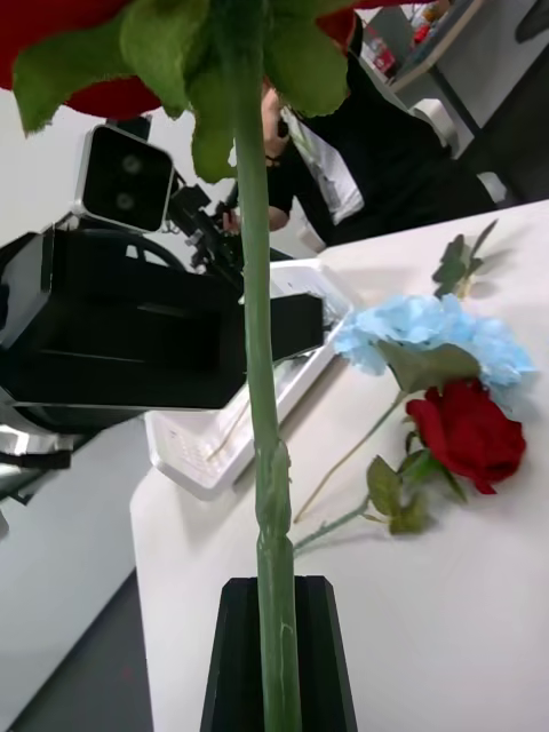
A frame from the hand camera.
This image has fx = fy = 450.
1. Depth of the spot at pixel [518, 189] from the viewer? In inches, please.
76.9 inches
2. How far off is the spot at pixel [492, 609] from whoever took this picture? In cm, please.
28.7 centimeters
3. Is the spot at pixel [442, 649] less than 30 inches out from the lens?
yes
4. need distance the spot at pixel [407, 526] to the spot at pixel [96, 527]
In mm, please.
2285 millimeters
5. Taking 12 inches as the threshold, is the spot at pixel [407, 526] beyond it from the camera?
yes
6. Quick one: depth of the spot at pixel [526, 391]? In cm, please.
37.1 centimeters
